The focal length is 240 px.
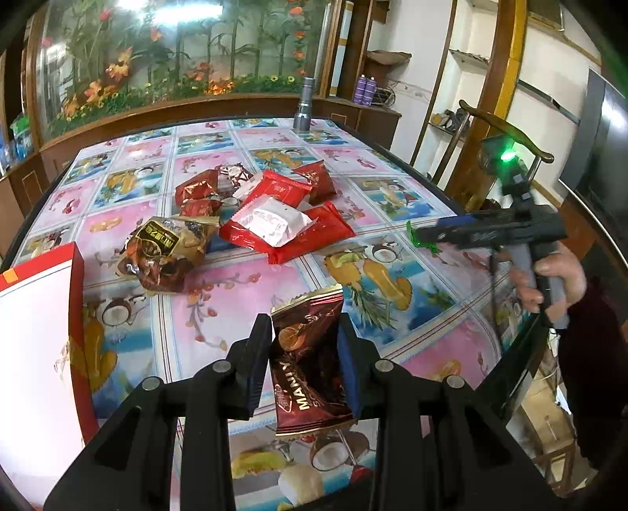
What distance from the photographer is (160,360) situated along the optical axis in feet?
0.497

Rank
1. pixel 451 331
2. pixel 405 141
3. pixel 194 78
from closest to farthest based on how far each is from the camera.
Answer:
pixel 451 331
pixel 194 78
pixel 405 141

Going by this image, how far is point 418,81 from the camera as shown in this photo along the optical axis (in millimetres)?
1210

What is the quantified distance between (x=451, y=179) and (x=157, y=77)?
171.9cm

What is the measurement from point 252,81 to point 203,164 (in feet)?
3.842

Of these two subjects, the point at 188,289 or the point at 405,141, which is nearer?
the point at 188,289

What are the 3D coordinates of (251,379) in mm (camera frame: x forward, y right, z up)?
(70, -16, -40)

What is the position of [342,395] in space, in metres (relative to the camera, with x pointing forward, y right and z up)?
(0.089, 0.017, -0.058)

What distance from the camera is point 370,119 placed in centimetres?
143.1

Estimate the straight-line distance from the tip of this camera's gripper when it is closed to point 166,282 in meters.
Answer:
0.122

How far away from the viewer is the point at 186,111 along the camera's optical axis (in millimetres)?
1022

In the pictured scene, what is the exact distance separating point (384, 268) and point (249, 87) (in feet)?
4.645

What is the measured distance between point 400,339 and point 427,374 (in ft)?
0.131

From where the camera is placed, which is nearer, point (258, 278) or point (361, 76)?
point (258, 278)

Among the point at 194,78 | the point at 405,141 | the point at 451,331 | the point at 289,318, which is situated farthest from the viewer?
the point at 405,141

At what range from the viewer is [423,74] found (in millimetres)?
1149

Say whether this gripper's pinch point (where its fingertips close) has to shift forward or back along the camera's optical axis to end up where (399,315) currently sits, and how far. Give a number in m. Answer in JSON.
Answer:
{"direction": "forward", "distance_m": 0.080}

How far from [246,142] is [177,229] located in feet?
1.191

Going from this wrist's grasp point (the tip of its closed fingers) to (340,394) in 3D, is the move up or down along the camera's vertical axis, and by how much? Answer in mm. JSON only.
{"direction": "down", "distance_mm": 23}

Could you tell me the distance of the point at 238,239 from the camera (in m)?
0.234

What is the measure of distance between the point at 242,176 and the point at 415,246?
25.8 cm

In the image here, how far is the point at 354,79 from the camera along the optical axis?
4.345 feet

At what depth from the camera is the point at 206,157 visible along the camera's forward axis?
40.4cm

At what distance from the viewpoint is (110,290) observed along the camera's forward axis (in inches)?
7.23

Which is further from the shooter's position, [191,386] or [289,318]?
[289,318]

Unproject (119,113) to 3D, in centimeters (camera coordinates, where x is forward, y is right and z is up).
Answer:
(83.0, -96.7, 76.2)

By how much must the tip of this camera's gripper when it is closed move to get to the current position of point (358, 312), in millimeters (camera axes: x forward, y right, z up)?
(79, 51, -15)
